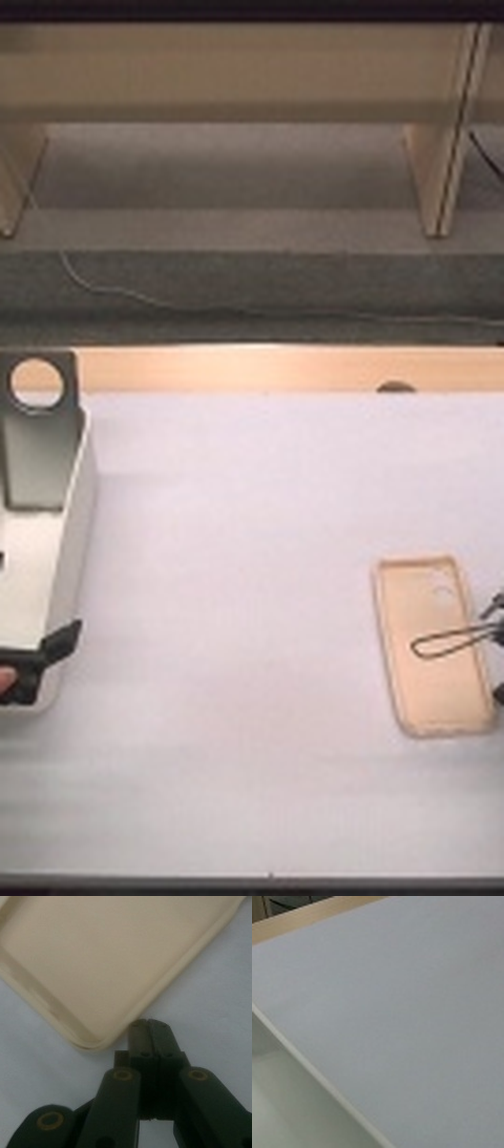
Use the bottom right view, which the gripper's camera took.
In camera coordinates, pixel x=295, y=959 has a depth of 39.0 centimeters.
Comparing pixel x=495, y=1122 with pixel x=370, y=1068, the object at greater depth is pixel x=370, y=1068.
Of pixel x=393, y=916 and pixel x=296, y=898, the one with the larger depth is pixel x=296, y=898.
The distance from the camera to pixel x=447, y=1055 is 27.7 centimeters.
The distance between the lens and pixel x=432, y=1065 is 26.9 centimeters.
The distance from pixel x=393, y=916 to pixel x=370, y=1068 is 26.5 centimeters.
